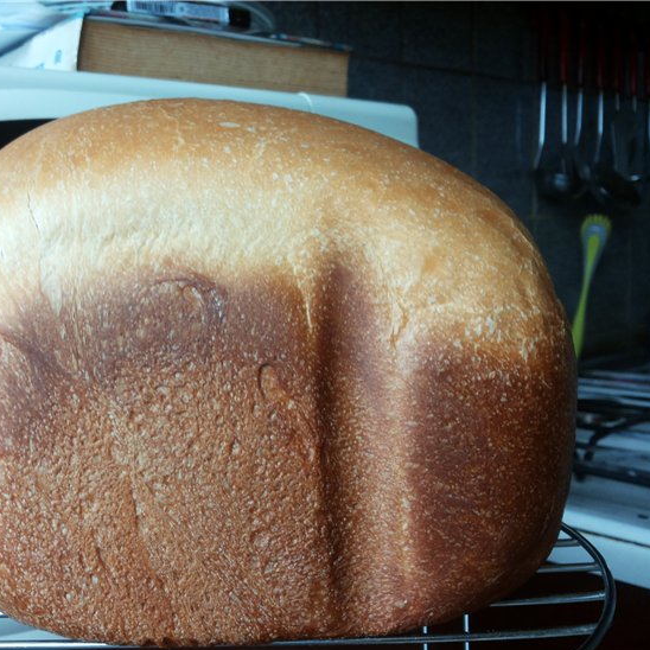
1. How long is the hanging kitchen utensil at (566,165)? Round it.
1 ft
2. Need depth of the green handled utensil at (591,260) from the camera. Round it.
6 ft
